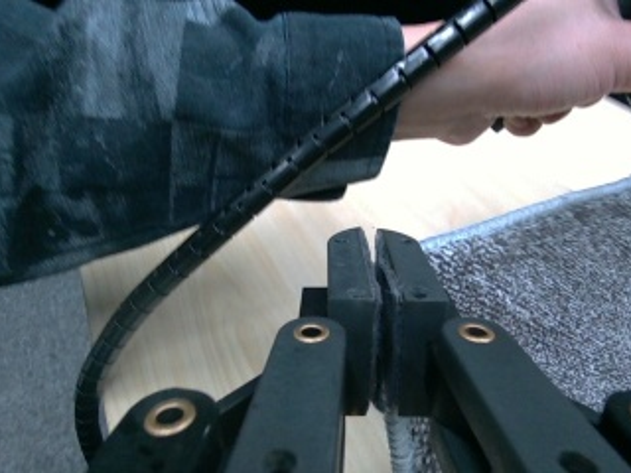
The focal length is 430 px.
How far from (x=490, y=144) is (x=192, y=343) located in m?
0.322

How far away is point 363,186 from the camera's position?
0.341 m

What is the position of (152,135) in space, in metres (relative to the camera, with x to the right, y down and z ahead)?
(-0.051, -0.032, 0.135)

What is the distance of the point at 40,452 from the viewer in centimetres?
71.5

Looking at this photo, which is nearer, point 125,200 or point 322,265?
point 125,200

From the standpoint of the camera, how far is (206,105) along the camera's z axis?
13.3 cm

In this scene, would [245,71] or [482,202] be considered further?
[482,202]

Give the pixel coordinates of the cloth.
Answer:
[606,286]

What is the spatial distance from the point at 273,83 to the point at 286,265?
153 mm

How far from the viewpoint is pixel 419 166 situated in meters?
0.366

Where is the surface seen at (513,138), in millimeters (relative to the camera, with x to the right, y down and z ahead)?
(195, -96, 412)

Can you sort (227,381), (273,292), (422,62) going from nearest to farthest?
(422,62), (227,381), (273,292)

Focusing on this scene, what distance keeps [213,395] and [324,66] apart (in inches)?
6.19

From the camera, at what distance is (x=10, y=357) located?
32.68 inches

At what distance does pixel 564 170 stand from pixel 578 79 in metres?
0.260

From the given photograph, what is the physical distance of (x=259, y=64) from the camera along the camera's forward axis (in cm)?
13.5

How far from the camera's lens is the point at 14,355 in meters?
0.833

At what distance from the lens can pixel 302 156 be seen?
0.408 ft
